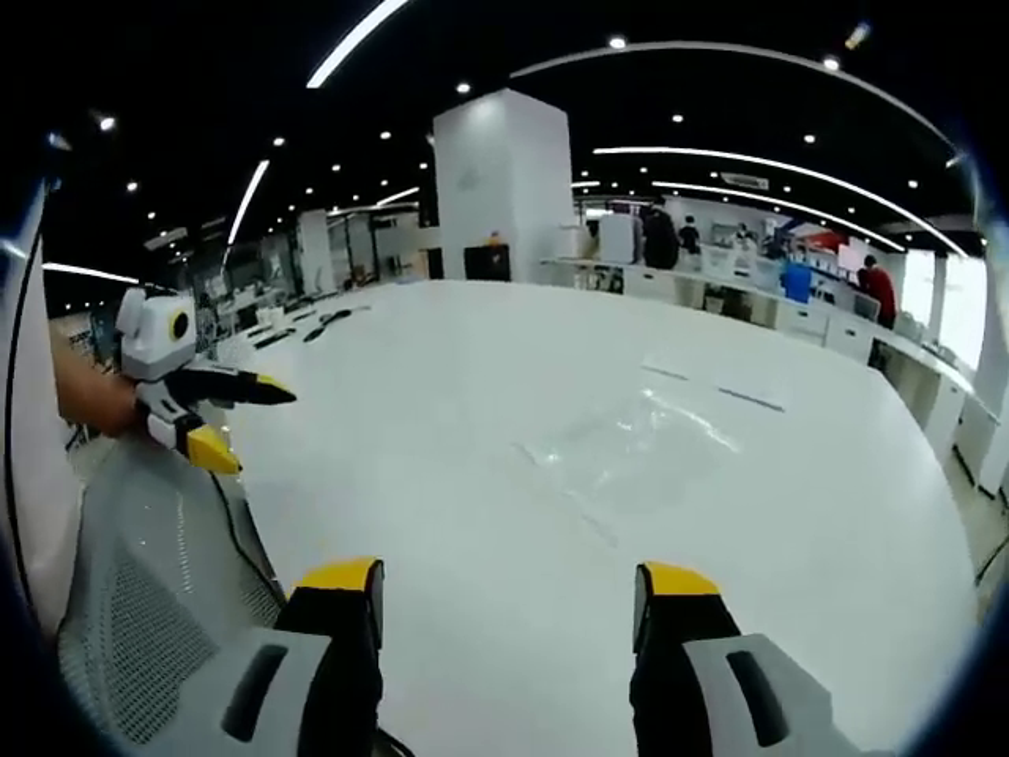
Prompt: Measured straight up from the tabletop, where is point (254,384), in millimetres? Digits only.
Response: 120

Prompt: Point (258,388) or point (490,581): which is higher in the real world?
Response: point (258,388)

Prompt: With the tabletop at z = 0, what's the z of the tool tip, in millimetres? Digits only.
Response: 105

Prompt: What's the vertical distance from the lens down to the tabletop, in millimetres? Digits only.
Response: 216

